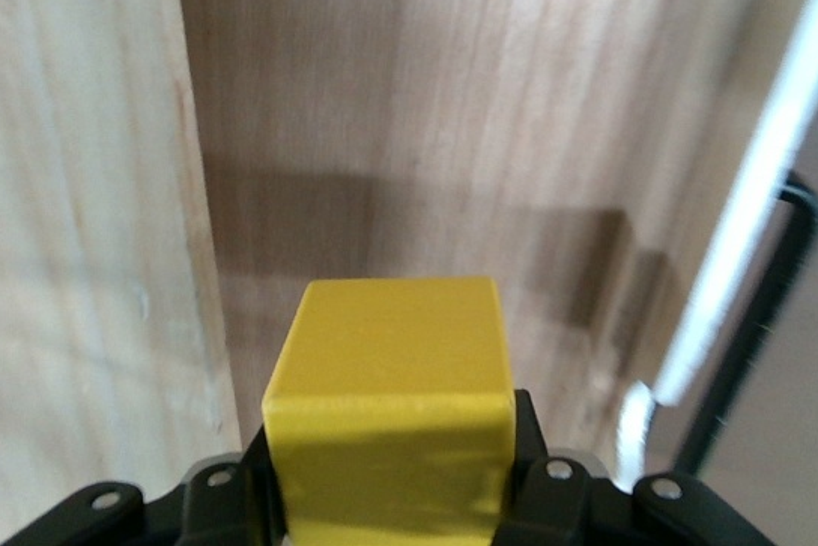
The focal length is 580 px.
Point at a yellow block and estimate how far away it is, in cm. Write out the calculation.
Position in the image: (390, 405)
Edges: (263, 421), (515, 421)
Apparent size = 515 − 263 = 252 px
True size ≈ 4.9 cm
Depth = focal length × true size ÷ apparent size = 580 × 4.9 ÷ 252 = 11.3 cm
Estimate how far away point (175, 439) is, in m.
0.20
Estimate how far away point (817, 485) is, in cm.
41.3
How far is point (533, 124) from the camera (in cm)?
25.0
